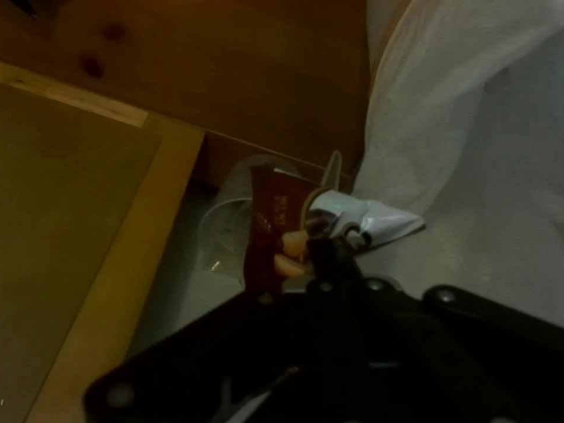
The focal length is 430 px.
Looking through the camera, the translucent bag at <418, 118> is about 7.1 inches away.
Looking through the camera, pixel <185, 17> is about 18.0 inches away.
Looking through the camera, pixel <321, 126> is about 21.0 inches away.
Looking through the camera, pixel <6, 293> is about 12.4 inches away.
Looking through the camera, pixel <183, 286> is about 19.8 inches away.
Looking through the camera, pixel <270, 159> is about 21.6 inches away.
